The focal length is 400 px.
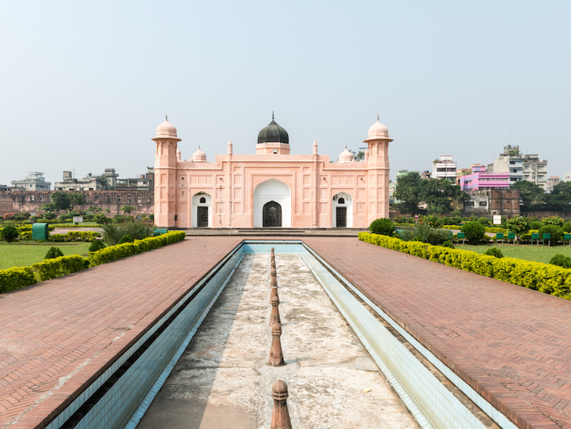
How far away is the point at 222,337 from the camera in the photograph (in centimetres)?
550

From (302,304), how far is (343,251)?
6.18m

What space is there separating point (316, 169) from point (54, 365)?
22494mm

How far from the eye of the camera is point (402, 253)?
1283 cm

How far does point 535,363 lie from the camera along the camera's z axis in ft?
11.8

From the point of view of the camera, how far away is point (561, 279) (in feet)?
21.4

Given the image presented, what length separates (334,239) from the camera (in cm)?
1872

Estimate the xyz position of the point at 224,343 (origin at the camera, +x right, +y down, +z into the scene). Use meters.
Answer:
(-0.79, 1.69, 5.27)

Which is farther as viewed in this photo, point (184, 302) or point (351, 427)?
point (184, 302)

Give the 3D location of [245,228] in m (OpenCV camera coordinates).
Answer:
(-2.44, 0.86, 24.63)

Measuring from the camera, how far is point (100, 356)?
11.5 ft

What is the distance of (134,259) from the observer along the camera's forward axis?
10818 mm

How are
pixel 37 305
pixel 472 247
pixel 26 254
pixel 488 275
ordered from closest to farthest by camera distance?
pixel 37 305 < pixel 488 275 < pixel 26 254 < pixel 472 247

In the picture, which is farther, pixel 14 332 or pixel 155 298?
pixel 155 298

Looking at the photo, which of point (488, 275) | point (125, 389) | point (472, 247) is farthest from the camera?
point (472, 247)

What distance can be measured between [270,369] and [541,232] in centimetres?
1764

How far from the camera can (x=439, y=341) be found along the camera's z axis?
4.04 meters

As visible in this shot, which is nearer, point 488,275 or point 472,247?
point 488,275

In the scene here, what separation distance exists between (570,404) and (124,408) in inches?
131

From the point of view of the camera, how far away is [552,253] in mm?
14123

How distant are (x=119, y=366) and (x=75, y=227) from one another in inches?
1175

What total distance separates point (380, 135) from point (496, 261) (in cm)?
1814

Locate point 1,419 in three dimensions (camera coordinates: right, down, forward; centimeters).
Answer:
(-179, 129, 250)
